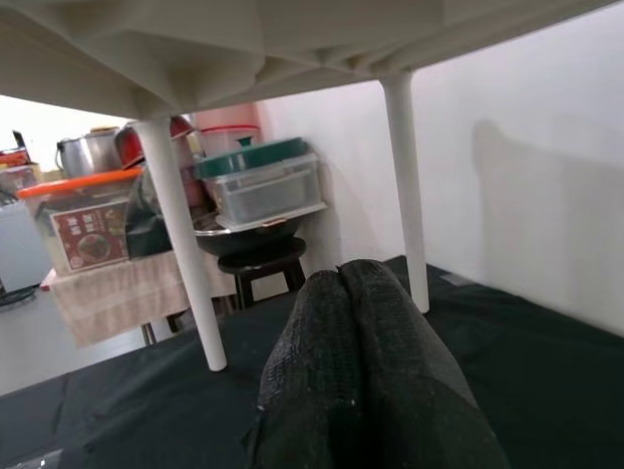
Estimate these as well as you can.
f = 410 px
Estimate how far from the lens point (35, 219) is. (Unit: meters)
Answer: Point (35, 219) sits about 1.220 m away.
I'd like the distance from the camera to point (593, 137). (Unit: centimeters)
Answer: 48.2 cm.
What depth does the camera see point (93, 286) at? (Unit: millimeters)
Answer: That's 1289 mm.
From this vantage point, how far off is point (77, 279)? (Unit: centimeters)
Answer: Somewhere near 126.5 cm.
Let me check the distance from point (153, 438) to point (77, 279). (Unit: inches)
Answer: Estimated: 37.5 in.
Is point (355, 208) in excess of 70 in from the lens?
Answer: no
